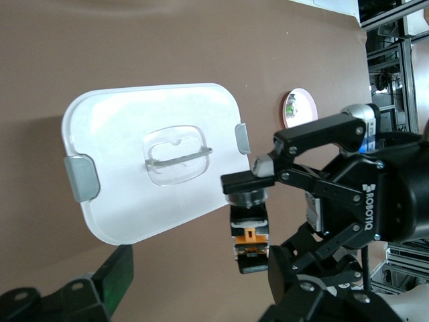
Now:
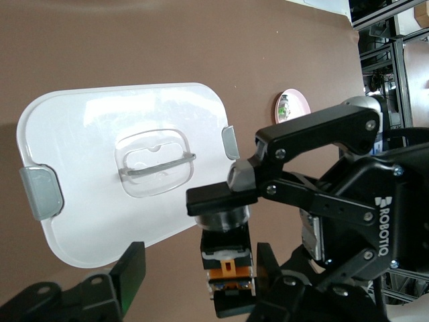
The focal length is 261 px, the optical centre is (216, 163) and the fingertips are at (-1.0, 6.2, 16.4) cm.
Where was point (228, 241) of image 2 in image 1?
[251, 214]
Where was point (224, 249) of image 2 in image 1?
[248, 220]
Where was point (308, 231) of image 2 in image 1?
[311, 210]
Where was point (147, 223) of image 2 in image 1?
[170, 208]
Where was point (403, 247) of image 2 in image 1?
[384, 223]
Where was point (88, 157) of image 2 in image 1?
[120, 149]
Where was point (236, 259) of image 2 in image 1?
[256, 228]
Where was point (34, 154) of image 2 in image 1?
[76, 145]
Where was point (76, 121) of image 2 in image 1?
[110, 116]
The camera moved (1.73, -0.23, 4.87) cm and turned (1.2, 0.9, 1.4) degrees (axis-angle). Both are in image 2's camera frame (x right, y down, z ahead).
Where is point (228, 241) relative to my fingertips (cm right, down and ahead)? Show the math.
In image 1: (251, 214)
Lens distortion: small
Without the rotation = (251, 214) rotated by (-1.2, -0.9, -1.4) degrees = (248, 219)
Parallax in y = 219 − 241 = -22 px
Pixels from centre = 219 − 163 = 56 px
Depth = (focal length × move down − pixels from centre × move ahead) / parallax = (261 × (-0.23) − 56 × 4.87) / (-22) = (-60.03 − 272.72) / (-22) = -332.75 / (-22) = 15.1 cm
Right of the camera = (x − centre x) × depth / focal length = (228 − 216) × 15.1 / 261 = 0.7 cm
Down from the camera = (y − centre y) × depth / focal length = (241 − 163) × 15.1 / 261 = 4.5 cm
Offset = (right, down, depth) − fingertips = (0.7, 4.5, 15.1) − (-1.0, 6.2, 16.4) = (1.7, -1.7, -1.3) cm
Between the fingers? no
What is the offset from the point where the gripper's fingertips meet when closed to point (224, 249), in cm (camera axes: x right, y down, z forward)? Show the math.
In image 1: (248, 220)
Lens distortion: small
Without the rotation = (248, 220) rotated by (-1.2, -0.9, -1.4) degrees = (245, 225)
Parallax in y = 225 − 249 = -24 px
Pixels from centre = 225 − 163 = 62 px
Depth = (focal length × move down − pixels from centre × move ahead) / parallax = (261 × (-0.23) − 62 × 4.87) / (-24) = (-60.03 − 301.94) / (-24) = -361.97 / (-24) = 15.1 cm
Right of the camera = (x − centre x) × depth / focal length = (224 − 216) × 15.1 / 261 = 0.5 cm
Down from the camera = (y − centre y) × depth / focal length = (249 − 163) × 15.1 / 261 = 5.0 cm
Offset = (right, down, depth) − fingertips = (0.5, 5.0, 15.1) − (-1.0, 6.2, 16.4) = (1.5, -1.2, -1.3) cm
Between the fingers? maybe
